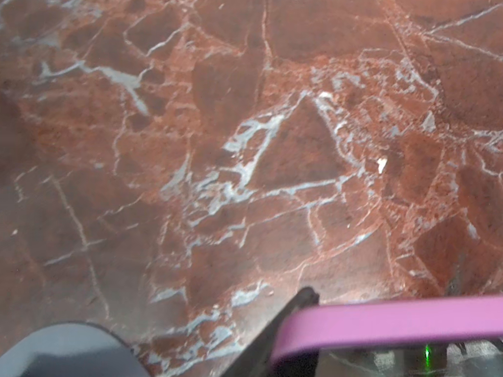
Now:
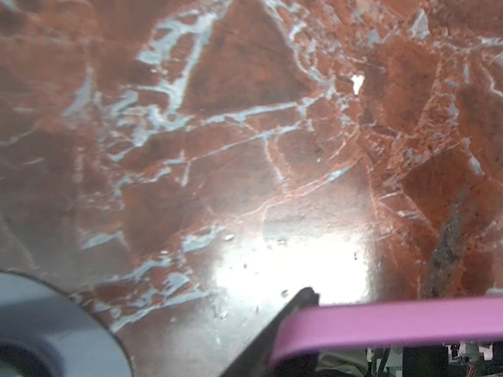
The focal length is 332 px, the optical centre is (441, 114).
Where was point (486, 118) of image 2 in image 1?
[479, 192]
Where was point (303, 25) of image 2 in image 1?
[344, 123]
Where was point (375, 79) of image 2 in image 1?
[395, 161]
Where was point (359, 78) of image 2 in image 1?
[383, 161]
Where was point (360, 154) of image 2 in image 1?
[380, 221]
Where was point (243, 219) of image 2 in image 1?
[284, 277]
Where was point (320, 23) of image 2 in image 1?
[357, 121]
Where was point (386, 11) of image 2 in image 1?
[404, 112]
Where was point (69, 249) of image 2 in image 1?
[140, 302]
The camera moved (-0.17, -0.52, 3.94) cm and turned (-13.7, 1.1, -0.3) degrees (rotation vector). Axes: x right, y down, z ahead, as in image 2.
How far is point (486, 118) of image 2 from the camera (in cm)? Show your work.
In image 1: (479, 192)
Lens distortion: small
Corrected for the turn = (479, 192) rotated by (13.7, -1.1, 0.3) degrees = (471, 111)
Parallax in x = 471 - 486 = -15 px
Pixels from centre = 471 - 441 = 30 px
Depth = (focal length × move right - pixels from centre × move ahead) / parallax = (332 × (-0.17) - 30 × 3.94) / (-15) = (-56.44 - 118.2) / (-15) = -174.64 / (-15) = 11.6 cm
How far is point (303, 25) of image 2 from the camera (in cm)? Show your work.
In image 1: (344, 123)
Lens distortion: small, but non-square pixels can throw off triangulation
Depth ≈ 11.4 cm
